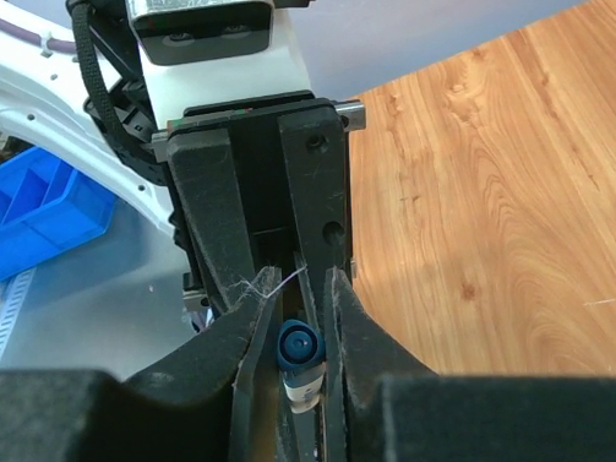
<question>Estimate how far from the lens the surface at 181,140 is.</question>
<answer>17.8 centimetres</answer>
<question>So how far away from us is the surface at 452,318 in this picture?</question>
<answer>45.8 centimetres</answer>
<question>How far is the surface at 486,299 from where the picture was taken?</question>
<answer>45.2 centimetres</answer>
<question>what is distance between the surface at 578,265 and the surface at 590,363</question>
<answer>8.5 centimetres</answer>
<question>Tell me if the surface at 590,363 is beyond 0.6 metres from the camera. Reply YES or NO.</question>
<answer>NO</answer>
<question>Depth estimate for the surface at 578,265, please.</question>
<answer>43.1 centimetres</answer>
